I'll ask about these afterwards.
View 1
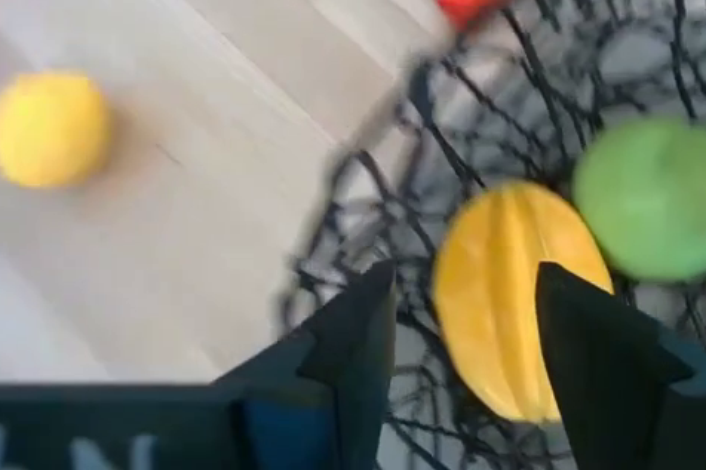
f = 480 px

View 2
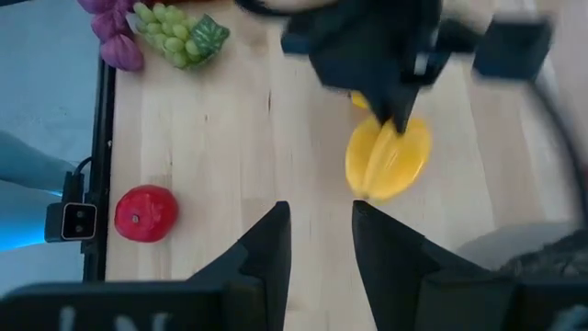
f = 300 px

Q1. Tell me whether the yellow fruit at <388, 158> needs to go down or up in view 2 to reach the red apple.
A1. down

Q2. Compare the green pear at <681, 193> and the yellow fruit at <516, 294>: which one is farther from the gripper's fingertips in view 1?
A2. green pear

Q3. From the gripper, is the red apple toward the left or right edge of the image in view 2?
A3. left

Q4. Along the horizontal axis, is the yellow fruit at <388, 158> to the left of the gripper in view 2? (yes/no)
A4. No.

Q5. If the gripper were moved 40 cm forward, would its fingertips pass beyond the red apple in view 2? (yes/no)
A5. Yes.

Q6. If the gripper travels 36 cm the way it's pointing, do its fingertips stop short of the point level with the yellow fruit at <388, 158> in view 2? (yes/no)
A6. No.

